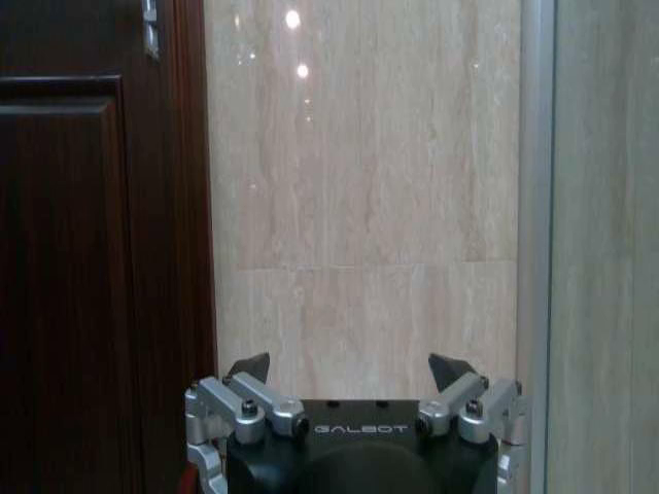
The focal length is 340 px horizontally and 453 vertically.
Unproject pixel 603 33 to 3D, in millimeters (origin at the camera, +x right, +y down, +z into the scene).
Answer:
(434, -267, 539)

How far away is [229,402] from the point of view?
0.441 ft

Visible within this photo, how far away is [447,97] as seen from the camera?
537 millimetres

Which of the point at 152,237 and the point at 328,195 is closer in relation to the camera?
the point at 328,195

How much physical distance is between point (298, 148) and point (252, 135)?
0.07 m

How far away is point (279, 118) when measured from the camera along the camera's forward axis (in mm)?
524

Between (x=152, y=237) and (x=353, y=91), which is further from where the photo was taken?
(x=152, y=237)

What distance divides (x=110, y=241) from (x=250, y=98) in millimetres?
346

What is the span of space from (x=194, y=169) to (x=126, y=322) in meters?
0.30

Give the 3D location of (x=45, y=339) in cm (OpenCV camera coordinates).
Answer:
(-55.0, 12.2, 62.2)

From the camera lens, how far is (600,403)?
579 millimetres

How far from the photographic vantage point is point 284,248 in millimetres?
535

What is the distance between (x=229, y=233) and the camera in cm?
52.9

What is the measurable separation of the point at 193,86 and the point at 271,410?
46.9 cm

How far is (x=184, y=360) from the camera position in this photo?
0.52 metres

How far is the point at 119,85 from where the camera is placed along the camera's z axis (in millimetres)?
600

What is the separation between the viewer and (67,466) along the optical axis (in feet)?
2.10

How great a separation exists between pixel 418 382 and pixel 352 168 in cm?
28.8

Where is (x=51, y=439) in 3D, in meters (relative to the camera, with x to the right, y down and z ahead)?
(-0.550, 0.271, 0.636)

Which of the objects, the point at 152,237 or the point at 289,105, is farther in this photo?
the point at 152,237

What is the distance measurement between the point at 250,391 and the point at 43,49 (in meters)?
0.73
